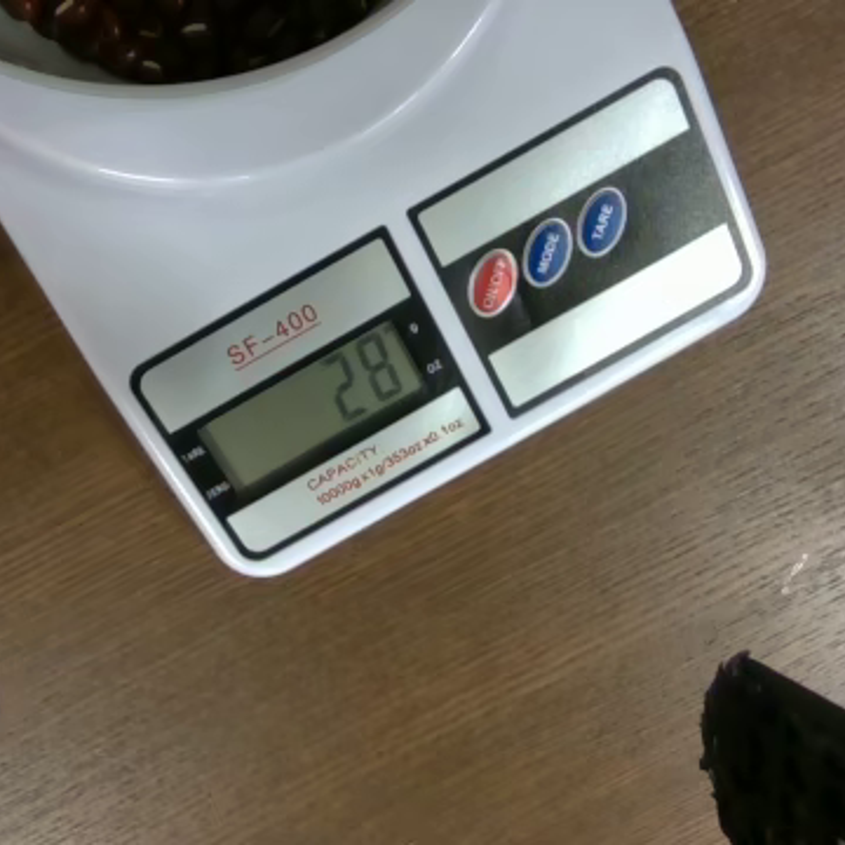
Along the approach direction, how far is the scale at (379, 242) past the fingertips (inches)? Reply in plain English.
Answer: 4.0 in from the fingertips.
Is the display at a distance of less than 2.4 in from the tips of the gripper fingers?
Answer: no
